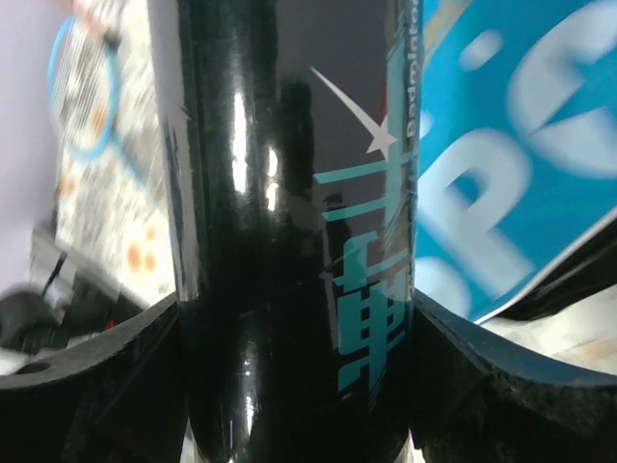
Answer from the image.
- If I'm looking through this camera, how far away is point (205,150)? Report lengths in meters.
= 0.081
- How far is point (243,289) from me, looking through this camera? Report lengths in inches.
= 3.4
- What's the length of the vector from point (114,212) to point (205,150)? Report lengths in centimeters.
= 59.1
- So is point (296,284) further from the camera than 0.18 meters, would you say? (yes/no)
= no
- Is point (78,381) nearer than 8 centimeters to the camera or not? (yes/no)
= yes
